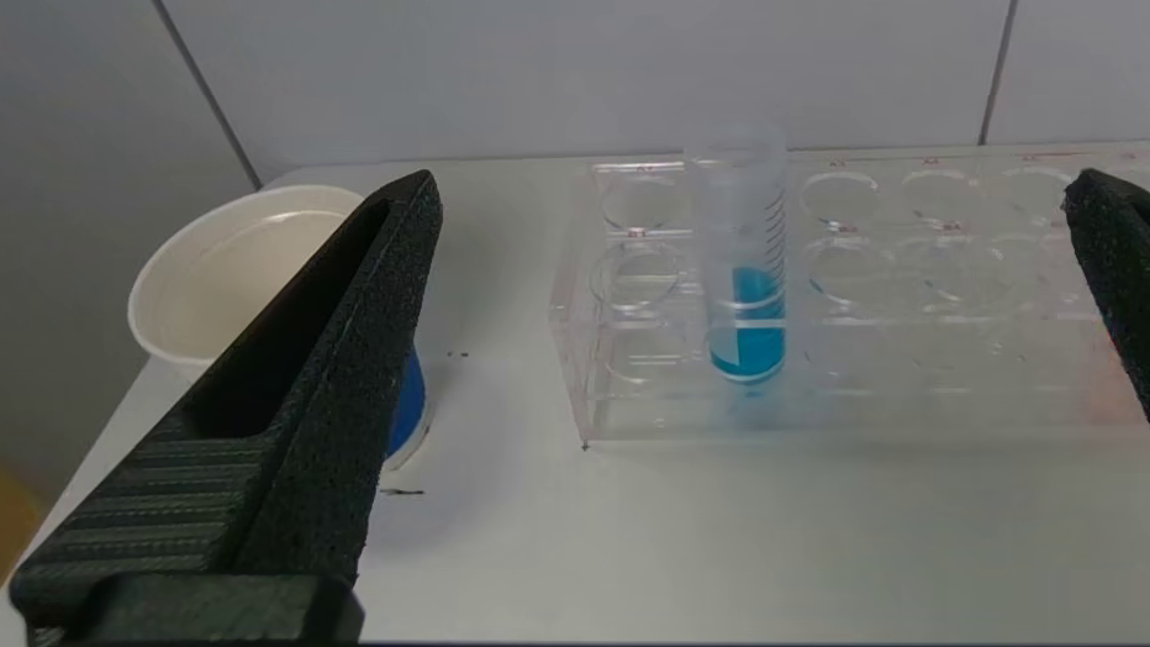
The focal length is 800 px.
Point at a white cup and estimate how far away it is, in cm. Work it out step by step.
Position in the image: (227, 262)
Edges: (145, 349), (297, 185)
Apparent span = sqrt((297 - 145)**2 + (349 - 185)**2) = 224 px
Real span ~ 7.4 cm
Depth = focal length * real span / apparent span = 800 * 7.4 / 224 = 26.4 cm
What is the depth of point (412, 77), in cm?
40.8
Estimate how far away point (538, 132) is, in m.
0.43
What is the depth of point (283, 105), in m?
0.42
